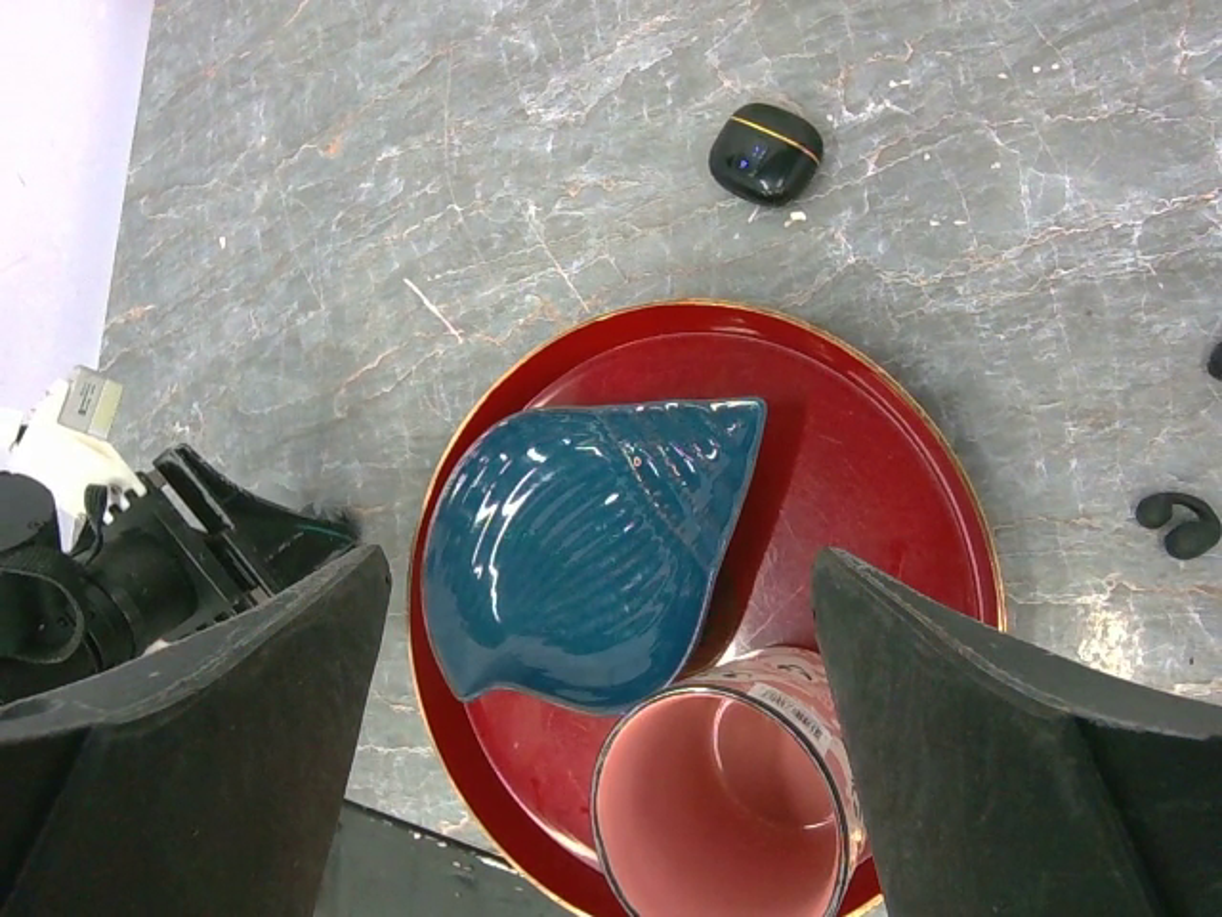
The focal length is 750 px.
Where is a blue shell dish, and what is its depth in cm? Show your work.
Location: (583, 526)
Edge pixels: (573, 707), (602, 408)
Size in the image = √((602 − 573)² + (707 − 408)²) = 300 px
Physical size ≈ 14.6 cm
Depth = focal length × physical size / size in the image = 750 × 14.6 / 300 = 36.5 cm
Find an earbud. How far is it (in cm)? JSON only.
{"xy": [1190, 539], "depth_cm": 27.7}
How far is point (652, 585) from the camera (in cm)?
35.4
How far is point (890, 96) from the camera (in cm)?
35.7
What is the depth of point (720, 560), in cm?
33.3
